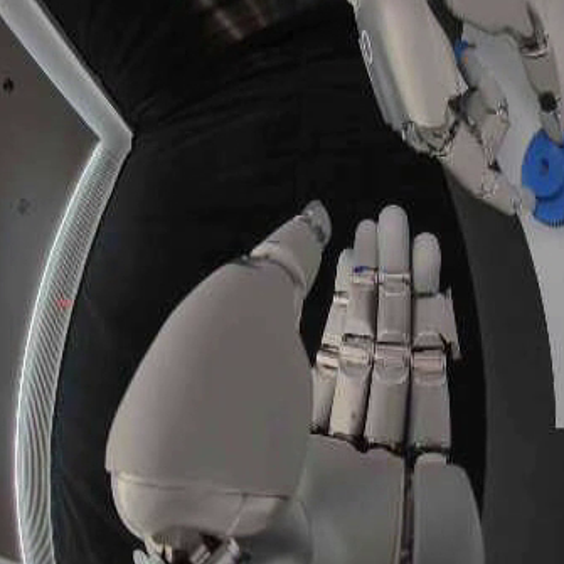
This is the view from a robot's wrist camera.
Q: depth check: pixel [169, 270] beyond pixel [91, 155]? Answer yes or no.
A: no
Q: How far is it from pixel [300, 113] over to pixel [91, 155]?
A: 147.6 cm
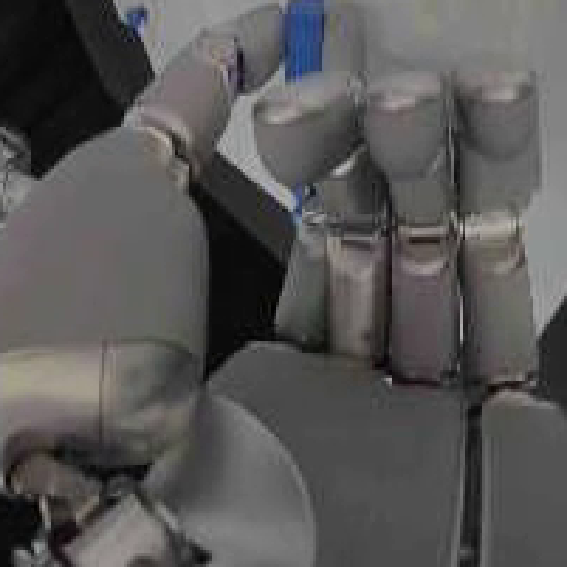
Q: depth check: pixel [145, 32] beyond pixel [537, 258]? Answer yes or no.
A: yes
Q: How far is it from pixel [179, 29] over to pixel [145, 32]?
A: 5.8 cm
